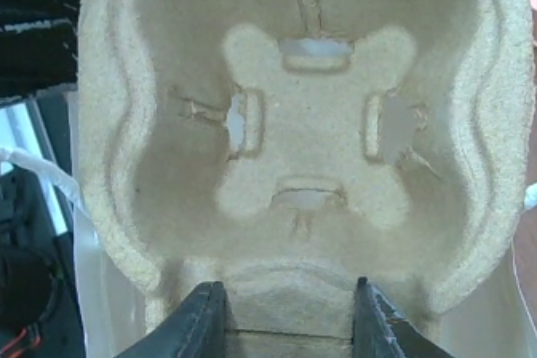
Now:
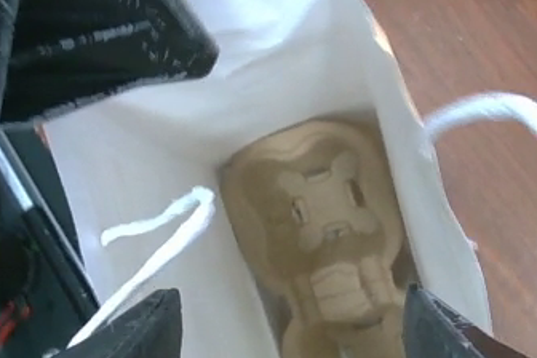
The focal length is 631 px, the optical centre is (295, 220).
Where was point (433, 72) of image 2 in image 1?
hidden
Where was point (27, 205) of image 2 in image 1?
[62, 229]
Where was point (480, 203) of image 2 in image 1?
out of view
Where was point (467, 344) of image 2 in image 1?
on the gripper
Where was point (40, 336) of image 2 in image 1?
out of view
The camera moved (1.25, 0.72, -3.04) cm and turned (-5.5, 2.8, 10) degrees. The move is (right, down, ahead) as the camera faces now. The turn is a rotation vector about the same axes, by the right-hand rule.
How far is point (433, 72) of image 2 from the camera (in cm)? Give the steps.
Match in image 1: hidden, so can't triangulate
Depth ≈ 46.0 cm
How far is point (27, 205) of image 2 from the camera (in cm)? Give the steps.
Match in image 1: (62, 229)
Lens distortion: small
Without the rotation = (62, 229) rotated by (5.5, -2.8, -10) degrees = (26, 212)
Shift in y = 212 − 205 = 7 px, too small to triangulate
Depth ≈ 51.7 cm
